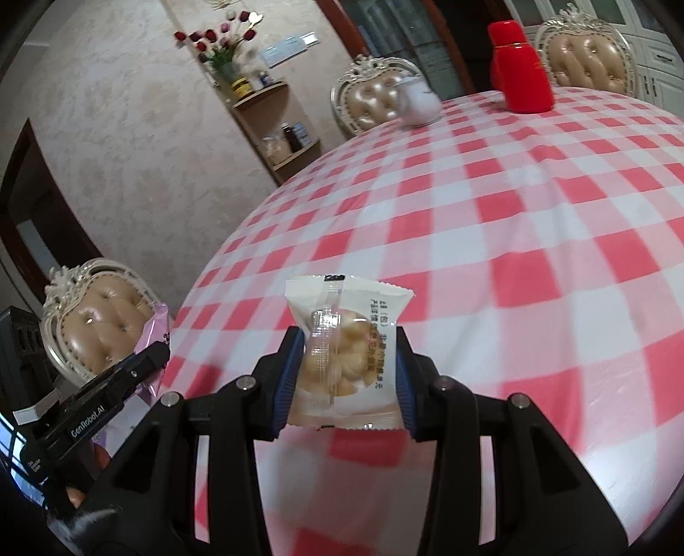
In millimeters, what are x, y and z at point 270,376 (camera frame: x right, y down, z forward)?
(-26, 38, 83)

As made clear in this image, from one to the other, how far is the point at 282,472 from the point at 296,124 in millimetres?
1262

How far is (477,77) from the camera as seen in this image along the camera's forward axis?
1.328m

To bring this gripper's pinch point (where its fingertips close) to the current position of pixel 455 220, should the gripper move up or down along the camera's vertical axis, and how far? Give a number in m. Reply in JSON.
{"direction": "up", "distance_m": 0.084}

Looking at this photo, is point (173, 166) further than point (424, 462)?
Yes

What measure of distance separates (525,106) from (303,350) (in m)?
0.609

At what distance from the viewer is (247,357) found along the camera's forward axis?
0.812 feet

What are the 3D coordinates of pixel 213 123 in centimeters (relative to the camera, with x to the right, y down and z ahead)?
(-52.1, -56.4, 83.2)

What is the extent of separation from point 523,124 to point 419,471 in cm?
53.9

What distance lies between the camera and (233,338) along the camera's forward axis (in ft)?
0.935

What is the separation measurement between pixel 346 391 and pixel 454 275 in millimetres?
142

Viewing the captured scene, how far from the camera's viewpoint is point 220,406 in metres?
0.064

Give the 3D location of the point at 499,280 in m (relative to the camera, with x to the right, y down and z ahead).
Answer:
(0.115, 0.010, 0.174)

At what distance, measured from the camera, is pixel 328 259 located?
1.034 ft

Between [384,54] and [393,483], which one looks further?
[384,54]

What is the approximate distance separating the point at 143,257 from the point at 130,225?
0.563 feet

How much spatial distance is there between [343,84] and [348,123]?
23.1cm

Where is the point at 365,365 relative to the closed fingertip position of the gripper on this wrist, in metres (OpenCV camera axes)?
(0.007, 0.005, -0.024)

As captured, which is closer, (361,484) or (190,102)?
(361,484)

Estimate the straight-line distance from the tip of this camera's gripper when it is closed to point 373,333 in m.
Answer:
0.022

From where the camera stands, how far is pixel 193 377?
264 millimetres

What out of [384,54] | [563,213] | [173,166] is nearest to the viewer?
[563,213]

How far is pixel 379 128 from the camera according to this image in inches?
31.70

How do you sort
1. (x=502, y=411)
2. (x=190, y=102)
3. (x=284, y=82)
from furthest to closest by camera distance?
1. (x=284, y=82)
2. (x=190, y=102)
3. (x=502, y=411)

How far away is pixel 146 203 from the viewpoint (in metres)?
0.894

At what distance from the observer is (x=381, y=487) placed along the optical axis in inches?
4.18

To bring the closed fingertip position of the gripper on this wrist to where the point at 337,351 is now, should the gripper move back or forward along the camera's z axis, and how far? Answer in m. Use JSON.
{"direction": "back", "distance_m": 0.021}
